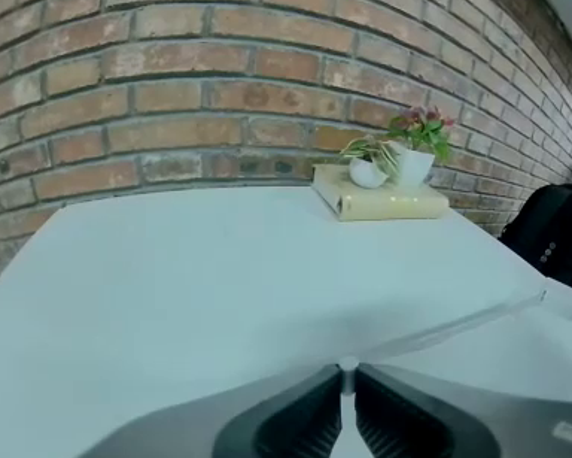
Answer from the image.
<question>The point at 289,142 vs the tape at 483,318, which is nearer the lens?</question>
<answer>The tape at 483,318</answer>
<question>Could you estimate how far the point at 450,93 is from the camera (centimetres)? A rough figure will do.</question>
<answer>Roughly 39 centimetres</answer>
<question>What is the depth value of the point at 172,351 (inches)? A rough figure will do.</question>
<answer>Roughly 6 inches</answer>
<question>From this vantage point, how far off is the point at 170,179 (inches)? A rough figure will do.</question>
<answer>Roughly 16 inches</answer>
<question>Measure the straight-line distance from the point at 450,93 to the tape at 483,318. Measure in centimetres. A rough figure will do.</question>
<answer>Roughly 50 centimetres</answer>
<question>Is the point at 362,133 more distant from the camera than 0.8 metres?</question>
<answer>No</answer>
